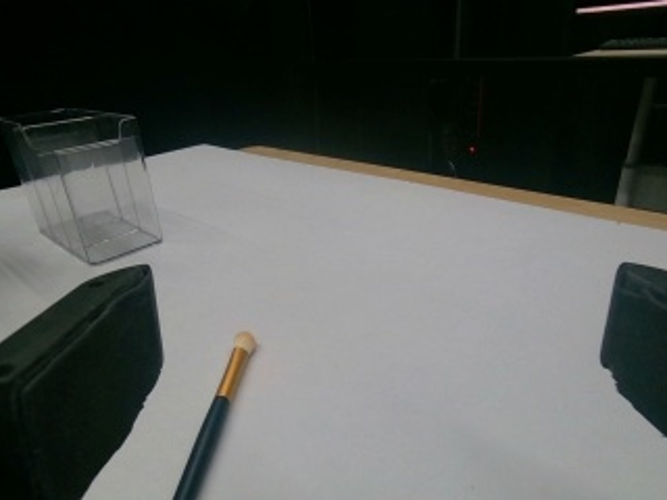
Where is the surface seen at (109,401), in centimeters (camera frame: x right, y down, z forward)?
(-3.6, 2.4, 7.3)

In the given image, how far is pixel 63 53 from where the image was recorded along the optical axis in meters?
1.08

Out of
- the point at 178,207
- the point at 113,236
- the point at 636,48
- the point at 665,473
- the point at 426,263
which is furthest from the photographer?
the point at 636,48

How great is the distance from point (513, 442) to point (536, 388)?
35 mm

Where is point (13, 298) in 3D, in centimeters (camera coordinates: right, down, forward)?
(-21.1, 3.2, 29.9)

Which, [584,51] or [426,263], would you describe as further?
[584,51]

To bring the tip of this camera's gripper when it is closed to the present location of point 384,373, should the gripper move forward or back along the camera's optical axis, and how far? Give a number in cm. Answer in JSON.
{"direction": "forward", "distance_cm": 10.2}

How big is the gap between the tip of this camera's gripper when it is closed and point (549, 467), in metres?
0.11

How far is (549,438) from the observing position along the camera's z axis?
0.17 m

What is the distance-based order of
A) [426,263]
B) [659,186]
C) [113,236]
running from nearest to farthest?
[426,263]
[113,236]
[659,186]

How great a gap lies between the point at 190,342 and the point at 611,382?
0.21 meters

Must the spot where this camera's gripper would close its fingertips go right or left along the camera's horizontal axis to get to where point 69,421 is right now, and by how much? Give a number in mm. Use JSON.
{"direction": "left", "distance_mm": 47}

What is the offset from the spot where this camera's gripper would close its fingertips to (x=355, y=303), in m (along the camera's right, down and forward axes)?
(0.003, 0.026, 0.162)

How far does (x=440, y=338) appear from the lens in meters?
0.24

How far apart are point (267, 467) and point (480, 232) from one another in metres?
0.26

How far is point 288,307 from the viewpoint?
0.27 meters

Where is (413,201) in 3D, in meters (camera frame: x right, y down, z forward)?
(0.078, -0.047, 0.436)

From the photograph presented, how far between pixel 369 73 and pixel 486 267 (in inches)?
47.95

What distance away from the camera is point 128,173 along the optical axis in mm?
342

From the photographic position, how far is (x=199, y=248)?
358 mm

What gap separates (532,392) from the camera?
0.646 feet

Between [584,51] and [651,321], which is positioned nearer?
[651,321]

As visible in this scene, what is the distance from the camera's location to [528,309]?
257 mm

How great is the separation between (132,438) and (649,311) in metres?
0.19

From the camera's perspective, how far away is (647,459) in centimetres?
16.2

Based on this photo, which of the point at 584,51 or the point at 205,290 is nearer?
the point at 205,290

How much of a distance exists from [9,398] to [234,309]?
0.730 feet
